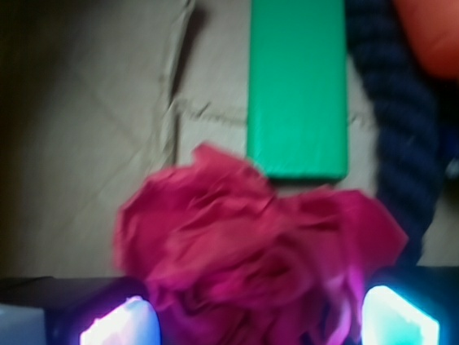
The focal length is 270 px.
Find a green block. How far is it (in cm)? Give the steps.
Position in the image: (298, 90)
Edges: (248, 90), (347, 90)
Apparent size = 347 - 248 = 99 px
Real size: about 2.9 cm
Depth = focal length * real size / apparent size = 270 * 2.9 / 99 = 7.9 cm
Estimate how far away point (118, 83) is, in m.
0.097
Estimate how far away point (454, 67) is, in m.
0.064
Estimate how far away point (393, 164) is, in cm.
7.9
